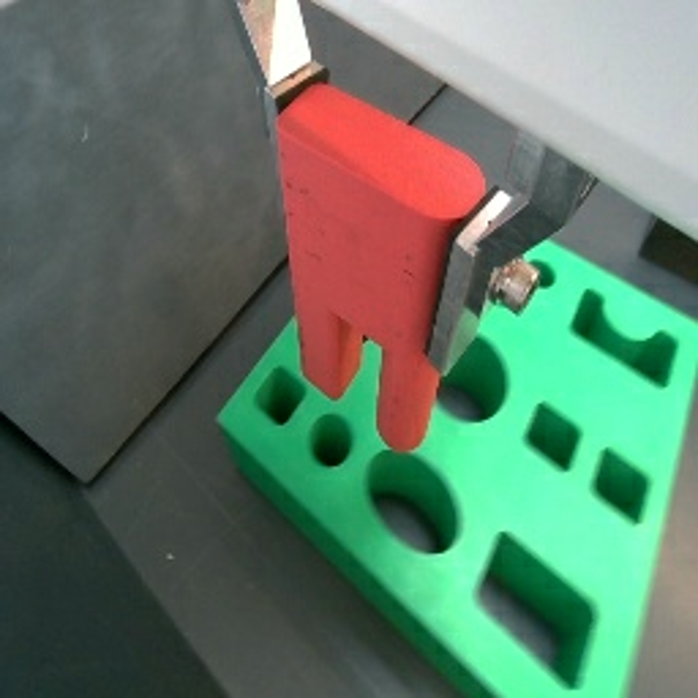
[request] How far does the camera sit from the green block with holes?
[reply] ~23.1 centimetres
